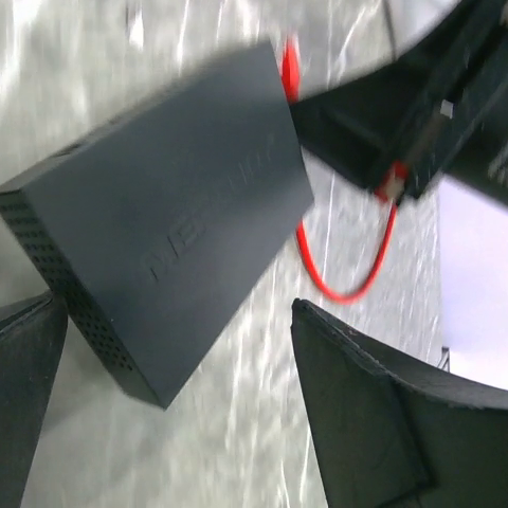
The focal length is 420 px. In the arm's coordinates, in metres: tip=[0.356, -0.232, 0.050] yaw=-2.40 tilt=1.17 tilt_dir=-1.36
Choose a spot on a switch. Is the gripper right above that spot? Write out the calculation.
Switch: pixel (165, 211)
Spot straight below the gripper: (160, 304)
Offset right in the image ≈ 0.001 m
Offset up in the image ≈ 0.035 m
Image right, in the arm's axes = (cos(yaw), sin(yaw)) = (cos(-2.40), sin(-2.40)) = (-0.737, -0.675)
Image up, in the arm's axes = (-sin(yaw), cos(yaw)) = (0.675, -0.737)
Move = offset right * image right + offset up * image up = 0.001 * (-0.737, -0.675) + 0.035 * (0.675, -0.737) = (0.023, -0.026) m
Goal = tip + move = (0.356, -0.232) + (0.023, -0.026) = (0.379, -0.258) m
Length of the move = sqrt(0.023^2 + (-0.026)^2) = 0.035 m
Lined up (within 0.02 m)? 0.035 >= 0.02, so no
